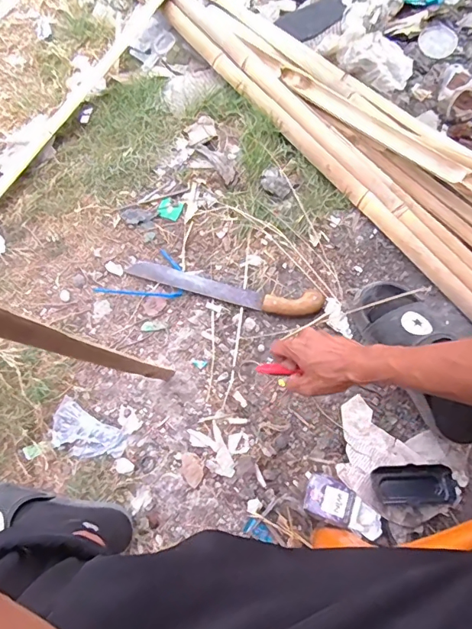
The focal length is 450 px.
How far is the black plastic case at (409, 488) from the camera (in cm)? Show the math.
Opposite edges: (372, 486), (458, 486)
Actual span ~ 12.1 cm
Apparent span = 458 - 372 = 86 px
Depth = focal length * actual span / apparent span = 450 * 12.1 / 86 = 63.3 cm
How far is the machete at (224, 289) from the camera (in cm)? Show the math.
Opposite edges: (125, 271), (324, 305)
Actual span ~ 32.4 cm
Apparent span = sqrt((324 - 125)**2 + (305 - 271)**2) = 202 px
Depth = focal length * actual span / apparent span = 450 * 32.4 / 202 = 72.2 cm
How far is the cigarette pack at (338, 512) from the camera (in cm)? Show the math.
Opposite edges: (306, 490), (381, 523)
Actual span ~ 11.7 cm
Apparent span = sqrt((381 - 306)**2 + (523 - 490)**2) = 82 px
Depth = focal length * actual span / apparent span = 450 * 11.7 / 82 = 64.2 cm
